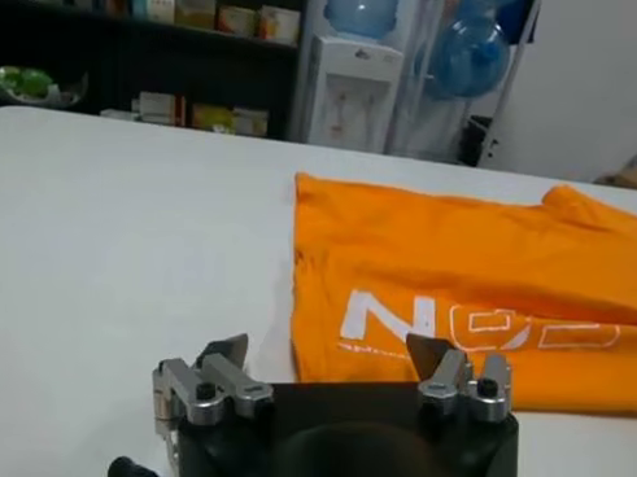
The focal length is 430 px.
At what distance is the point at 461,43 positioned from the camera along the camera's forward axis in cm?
147.4

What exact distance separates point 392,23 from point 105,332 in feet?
5.305

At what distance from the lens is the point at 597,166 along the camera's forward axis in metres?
2.198

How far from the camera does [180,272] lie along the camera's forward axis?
298 mm

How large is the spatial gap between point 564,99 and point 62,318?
2.316 m

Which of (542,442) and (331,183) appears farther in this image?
(331,183)

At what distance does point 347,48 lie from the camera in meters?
1.455

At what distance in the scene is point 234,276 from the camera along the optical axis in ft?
1.001

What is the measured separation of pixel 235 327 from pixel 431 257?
0.616ft

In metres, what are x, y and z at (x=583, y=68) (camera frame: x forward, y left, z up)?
(1.957, -1.210, 0.779)

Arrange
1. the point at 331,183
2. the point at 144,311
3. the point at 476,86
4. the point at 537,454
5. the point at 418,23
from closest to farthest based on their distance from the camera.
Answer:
the point at 537,454
the point at 144,311
the point at 331,183
the point at 476,86
the point at 418,23

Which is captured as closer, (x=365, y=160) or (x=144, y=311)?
(x=144, y=311)

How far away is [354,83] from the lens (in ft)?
4.990

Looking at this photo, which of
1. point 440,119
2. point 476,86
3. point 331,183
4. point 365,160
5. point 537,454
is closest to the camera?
point 537,454

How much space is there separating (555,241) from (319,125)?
48.68 inches

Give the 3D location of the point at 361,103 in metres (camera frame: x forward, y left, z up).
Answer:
(1.564, -0.156, 0.495)

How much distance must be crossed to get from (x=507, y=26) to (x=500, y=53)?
19.8 cm

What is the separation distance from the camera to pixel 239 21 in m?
1.634

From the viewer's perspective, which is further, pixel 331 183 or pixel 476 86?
pixel 476 86

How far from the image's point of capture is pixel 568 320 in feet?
1.010

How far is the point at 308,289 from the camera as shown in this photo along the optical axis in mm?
292

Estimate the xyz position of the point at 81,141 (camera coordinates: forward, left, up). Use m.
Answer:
(0.475, 0.269, 0.109)

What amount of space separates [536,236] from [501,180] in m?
0.189
